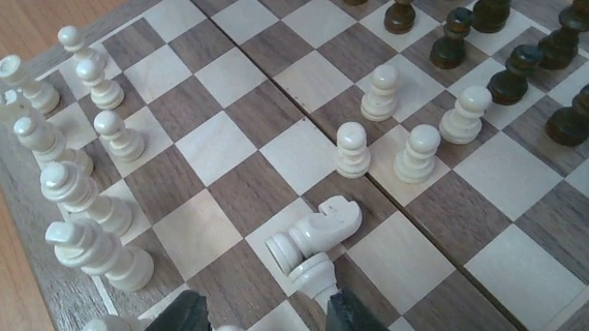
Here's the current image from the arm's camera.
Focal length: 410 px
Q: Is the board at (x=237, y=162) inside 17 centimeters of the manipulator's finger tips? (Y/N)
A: Y.
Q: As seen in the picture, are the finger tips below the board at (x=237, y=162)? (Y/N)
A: Y.
